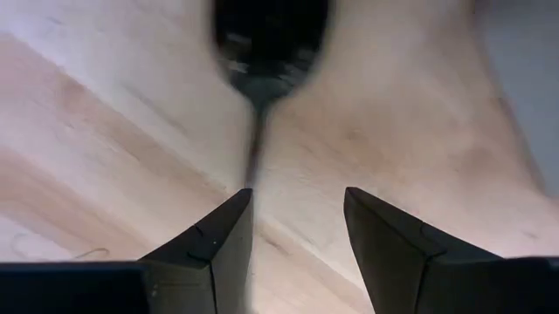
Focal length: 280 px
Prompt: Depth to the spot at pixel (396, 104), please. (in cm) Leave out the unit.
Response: 12.2

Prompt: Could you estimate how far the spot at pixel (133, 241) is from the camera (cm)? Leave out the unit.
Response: 13.8

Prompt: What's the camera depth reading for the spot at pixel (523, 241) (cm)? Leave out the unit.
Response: 14.0

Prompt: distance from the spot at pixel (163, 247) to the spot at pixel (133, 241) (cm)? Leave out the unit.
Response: 8.9

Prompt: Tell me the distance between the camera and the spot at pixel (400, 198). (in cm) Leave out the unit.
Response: 13.3

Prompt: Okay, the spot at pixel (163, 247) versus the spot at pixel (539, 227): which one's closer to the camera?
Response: spot at pixel (163, 247)

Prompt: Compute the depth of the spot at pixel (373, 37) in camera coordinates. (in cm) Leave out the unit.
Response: 11.4

